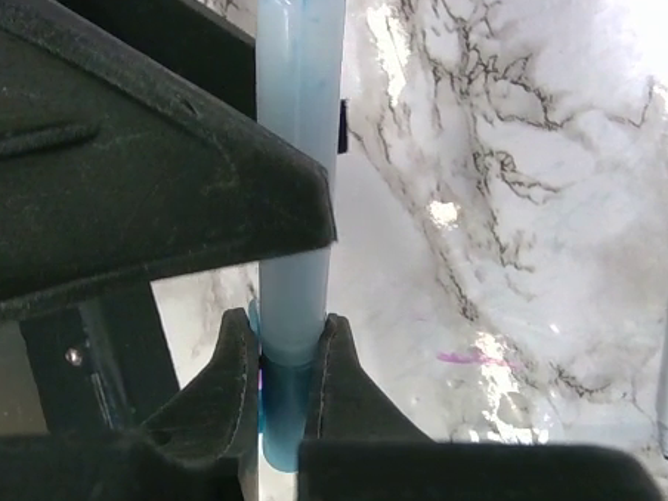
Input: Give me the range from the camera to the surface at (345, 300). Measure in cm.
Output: 26.9
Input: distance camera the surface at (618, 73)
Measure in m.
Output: 0.209
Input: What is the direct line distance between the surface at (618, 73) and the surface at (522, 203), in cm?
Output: 5.7
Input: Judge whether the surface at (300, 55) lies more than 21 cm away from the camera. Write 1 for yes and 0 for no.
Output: 0
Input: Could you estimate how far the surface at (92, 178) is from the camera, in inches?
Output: 3.1
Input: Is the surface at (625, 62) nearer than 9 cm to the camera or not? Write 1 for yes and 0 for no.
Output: 0
